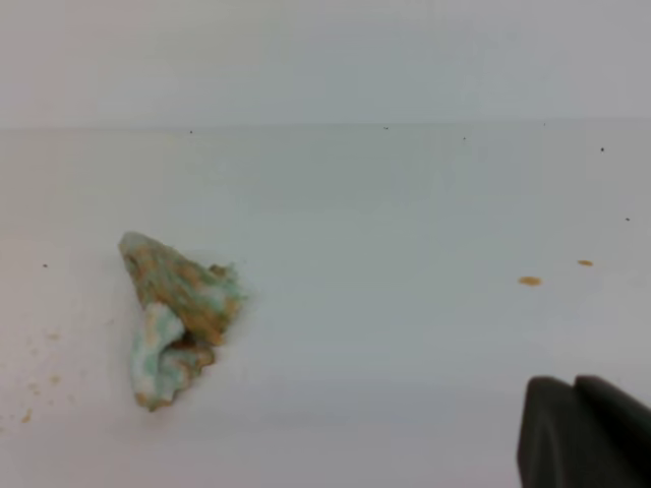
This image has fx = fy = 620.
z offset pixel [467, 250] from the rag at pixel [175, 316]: 104 millimeters
